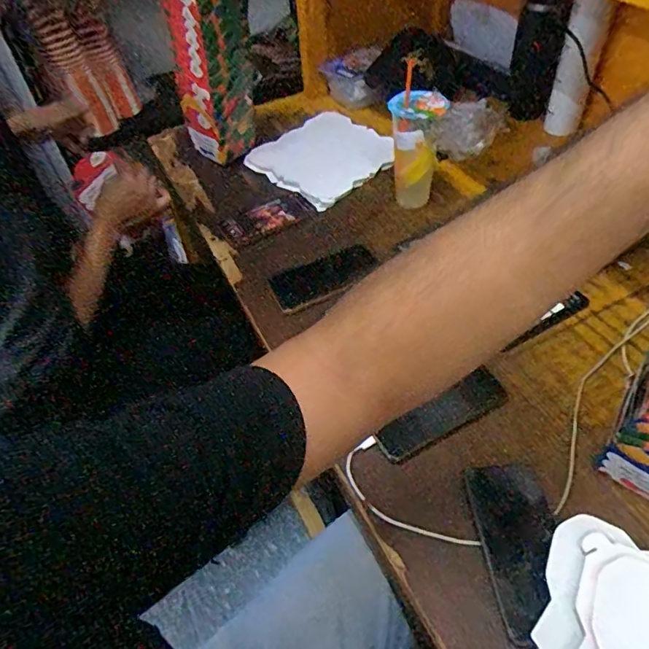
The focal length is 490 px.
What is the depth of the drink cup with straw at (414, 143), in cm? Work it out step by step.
Edge pixels: (414, 58), (409, 209)
Real size across the view: about 24.9 cm
Size in pixels = sqrt((414 - 409)^2 + (209 - 58)^2) = 151 px
Depth = focal length * real size / size in pixels = 490 * 24.9 / 151 = 80.8 cm
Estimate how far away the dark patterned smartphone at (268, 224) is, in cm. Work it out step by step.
Edge pixels: (224, 237), (308, 201)
Real size across the view: about 15.8 cm
Size in pixels = sqrt((308 - 224)^2 + (237 - 201)^2) = 91 px
Depth = focal length * real size / size in pixels = 490 * 15.8 / 91 = 85.1 cm
